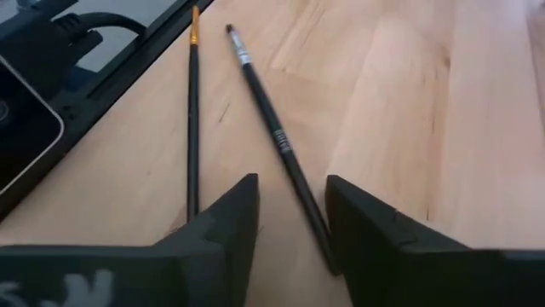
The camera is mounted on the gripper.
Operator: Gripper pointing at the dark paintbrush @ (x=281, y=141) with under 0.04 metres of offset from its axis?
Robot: Yep.
